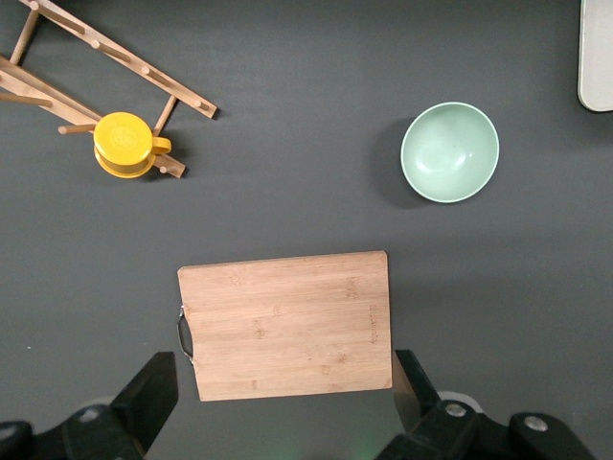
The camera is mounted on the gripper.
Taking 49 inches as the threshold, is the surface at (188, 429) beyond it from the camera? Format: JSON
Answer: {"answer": false}
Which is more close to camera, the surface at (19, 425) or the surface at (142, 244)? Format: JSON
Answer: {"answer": "surface at (19, 425)"}
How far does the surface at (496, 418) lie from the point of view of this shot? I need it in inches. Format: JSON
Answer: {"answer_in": 25.6}
